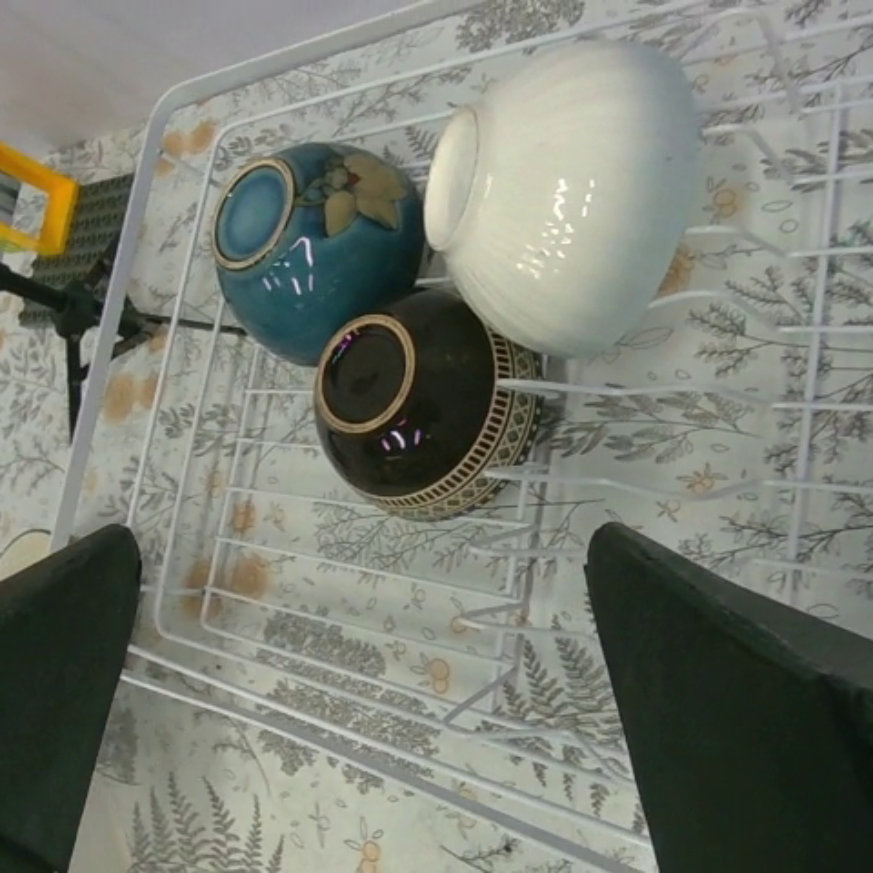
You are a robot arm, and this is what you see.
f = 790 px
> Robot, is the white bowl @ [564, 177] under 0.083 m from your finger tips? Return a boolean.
false
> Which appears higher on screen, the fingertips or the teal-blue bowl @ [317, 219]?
In the frame, the teal-blue bowl @ [317, 219] appears higher than the fingertips.
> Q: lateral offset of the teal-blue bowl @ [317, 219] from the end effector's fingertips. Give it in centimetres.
Relative to the jaws, the side-to-side position of the teal-blue bowl @ [317, 219] is 2.3 cm left.
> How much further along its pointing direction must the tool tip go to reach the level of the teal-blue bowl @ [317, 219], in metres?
The fingertips would draw even with the teal-blue bowl @ [317, 219] after a forward move of 0.246 m.
